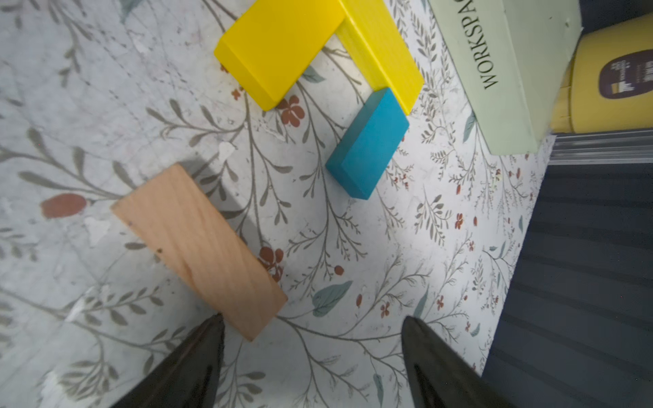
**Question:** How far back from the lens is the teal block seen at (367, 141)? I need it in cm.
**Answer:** 13.3 cm.

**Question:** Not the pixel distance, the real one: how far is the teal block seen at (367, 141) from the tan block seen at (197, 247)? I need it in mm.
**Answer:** Around 101 mm.

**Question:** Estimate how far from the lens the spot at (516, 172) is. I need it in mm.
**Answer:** The spot at (516, 172) sits about 323 mm away.

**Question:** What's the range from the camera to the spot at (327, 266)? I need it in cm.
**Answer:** 14.3 cm, roughly.

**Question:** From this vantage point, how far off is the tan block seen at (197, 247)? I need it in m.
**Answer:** 0.092 m, roughly.

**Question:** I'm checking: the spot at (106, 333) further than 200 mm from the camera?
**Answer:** no

